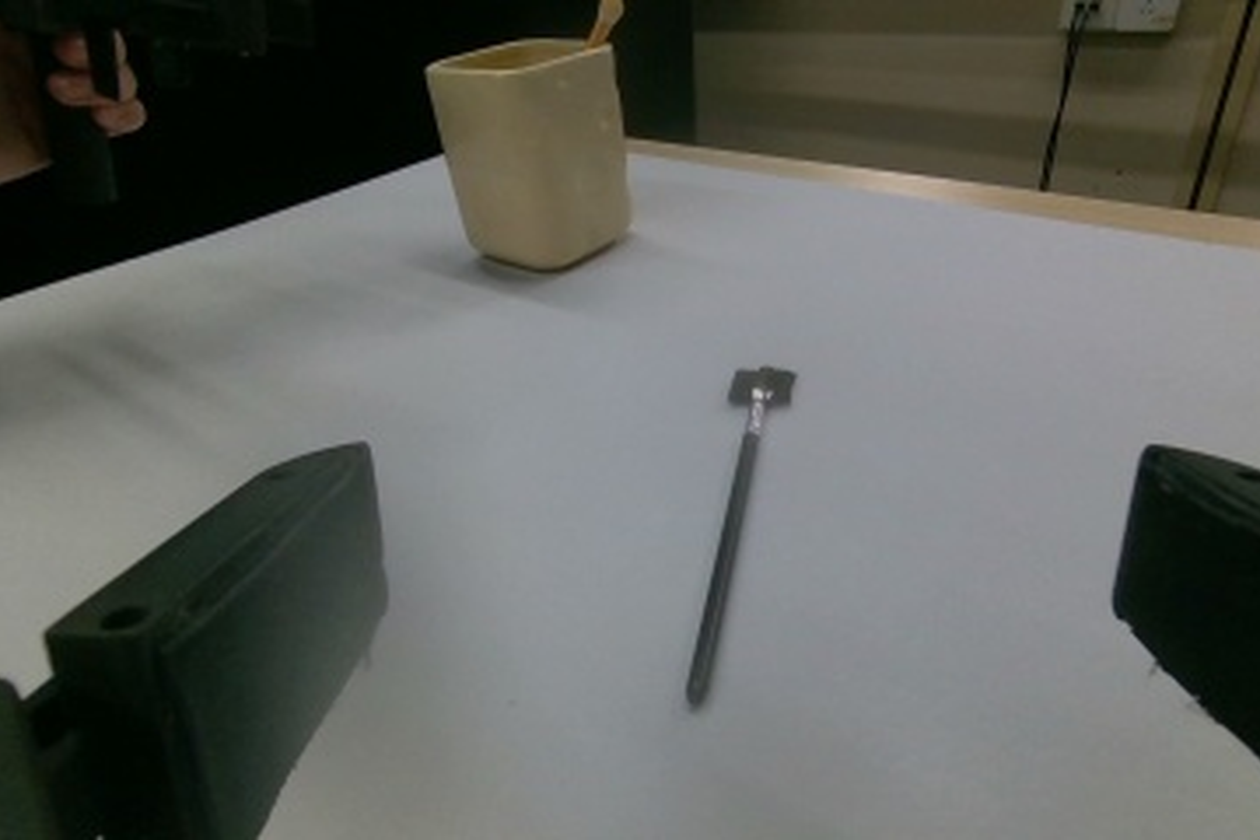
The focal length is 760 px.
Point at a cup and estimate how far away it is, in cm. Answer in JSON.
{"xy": [526, 103], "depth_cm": 38.1}
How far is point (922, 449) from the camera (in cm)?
27.3
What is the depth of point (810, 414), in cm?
29.8
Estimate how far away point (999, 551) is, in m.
0.229
